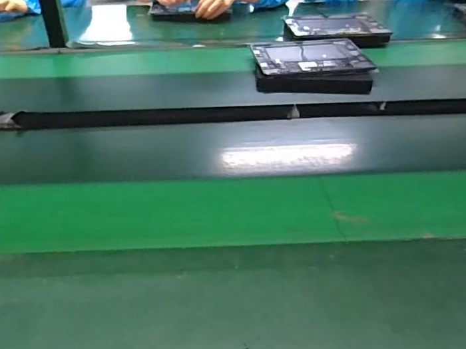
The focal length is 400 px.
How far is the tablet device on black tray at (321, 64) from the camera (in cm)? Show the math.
Endpoints: (254, 66), (375, 66)
Real size ≈ 28.3 cm
Apparent size = 375 - 254 = 121 px
Depth = focal length × real size / apparent size = 400 × 28.3 / 121 = 93.6 cm
